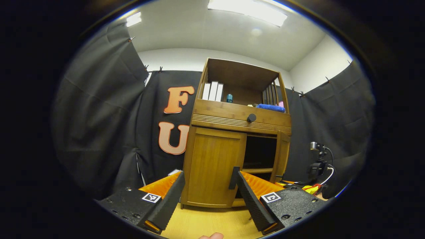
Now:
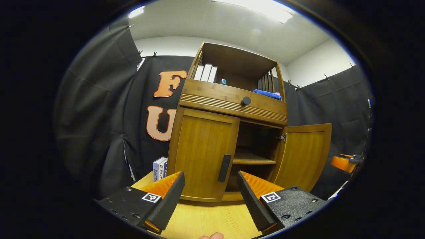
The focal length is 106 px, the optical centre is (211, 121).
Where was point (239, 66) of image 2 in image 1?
[244, 79]
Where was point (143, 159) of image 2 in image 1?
[155, 171]
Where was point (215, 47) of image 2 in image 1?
[219, 62]
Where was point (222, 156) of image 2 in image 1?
[232, 168]
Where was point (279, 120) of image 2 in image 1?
[284, 132]
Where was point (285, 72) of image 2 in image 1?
[289, 79]
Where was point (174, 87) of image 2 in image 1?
[183, 103]
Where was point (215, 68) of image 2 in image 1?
[221, 85]
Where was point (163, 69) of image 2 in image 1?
[171, 84]
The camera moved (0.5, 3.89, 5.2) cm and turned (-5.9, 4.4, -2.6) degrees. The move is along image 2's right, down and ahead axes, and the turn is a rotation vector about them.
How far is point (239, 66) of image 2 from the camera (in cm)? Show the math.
Same point in image 1: (244, 79)
Lens distortion: too large to triangulate
Depth ~ 78.3 cm
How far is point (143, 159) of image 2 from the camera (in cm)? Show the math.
Same point in image 1: (155, 171)
Lens distortion: too large to triangulate
Depth ~ 79.5 cm
